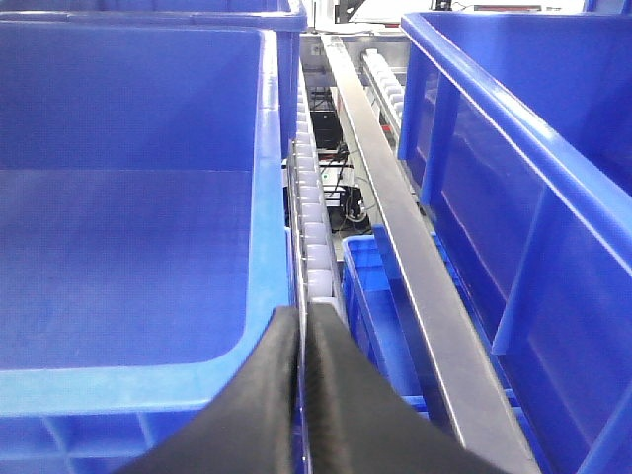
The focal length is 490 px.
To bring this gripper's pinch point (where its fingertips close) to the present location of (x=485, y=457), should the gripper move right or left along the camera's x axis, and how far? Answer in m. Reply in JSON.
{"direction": "right", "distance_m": 0.095}

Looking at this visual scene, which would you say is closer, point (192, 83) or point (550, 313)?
point (550, 313)

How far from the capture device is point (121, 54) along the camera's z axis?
1.557 ft

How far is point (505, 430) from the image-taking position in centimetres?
26.0

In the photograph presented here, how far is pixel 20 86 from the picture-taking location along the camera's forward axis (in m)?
0.485

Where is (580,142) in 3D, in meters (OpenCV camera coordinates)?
(0.340, -0.090, 0.606)

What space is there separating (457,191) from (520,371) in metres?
0.170

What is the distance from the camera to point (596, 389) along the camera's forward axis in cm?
24.9

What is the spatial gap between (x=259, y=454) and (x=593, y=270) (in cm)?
24.0

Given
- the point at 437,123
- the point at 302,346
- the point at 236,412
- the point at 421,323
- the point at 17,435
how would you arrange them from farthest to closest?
the point at 437,123 → the point at 421,323 → the point at 17,435 → the point at 302,346 → the point at 236,412

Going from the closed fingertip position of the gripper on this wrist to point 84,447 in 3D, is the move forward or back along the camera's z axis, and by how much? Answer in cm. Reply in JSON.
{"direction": "forward", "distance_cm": 4.1}

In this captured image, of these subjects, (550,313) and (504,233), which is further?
(504,233)

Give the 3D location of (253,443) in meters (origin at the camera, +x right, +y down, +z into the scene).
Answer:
(-0.007, 0.030, 0.063)

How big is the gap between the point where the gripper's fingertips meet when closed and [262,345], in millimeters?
28

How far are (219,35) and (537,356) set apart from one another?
38.3cm

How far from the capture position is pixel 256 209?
0.734 feet

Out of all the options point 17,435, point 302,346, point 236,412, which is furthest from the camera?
point 17,435

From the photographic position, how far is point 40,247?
44.7cm

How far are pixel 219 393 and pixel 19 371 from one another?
0.109m

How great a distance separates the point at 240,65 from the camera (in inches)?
19.16

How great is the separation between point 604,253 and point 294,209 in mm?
338

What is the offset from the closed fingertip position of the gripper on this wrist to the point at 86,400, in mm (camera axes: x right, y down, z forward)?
(-65, 25, 25)

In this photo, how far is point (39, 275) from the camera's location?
0.416 meters

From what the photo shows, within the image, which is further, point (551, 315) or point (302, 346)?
point (551, 315)

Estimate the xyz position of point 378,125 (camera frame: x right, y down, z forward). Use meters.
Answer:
(0.095, -0.115, 0.627)

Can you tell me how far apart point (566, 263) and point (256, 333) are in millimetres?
191

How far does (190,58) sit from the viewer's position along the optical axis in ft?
1.577
